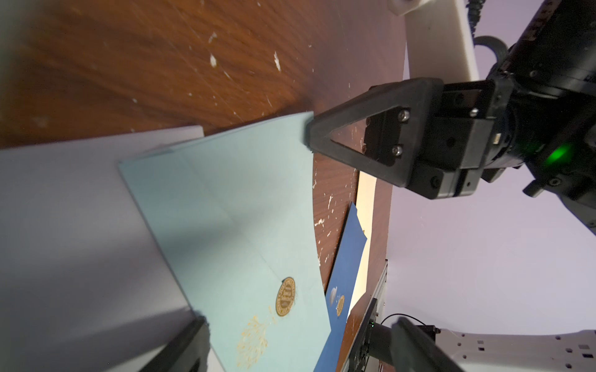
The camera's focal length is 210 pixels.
Along the gripper's own axes, the light teal envelope located at [232, 210] is offset from the fingertips by 0.033 meters to the left, 0.037 meters up and 0.030 meters forward.
The distance separating the gold seal located at [286, 297] from the fingertips is 0.065 meters.
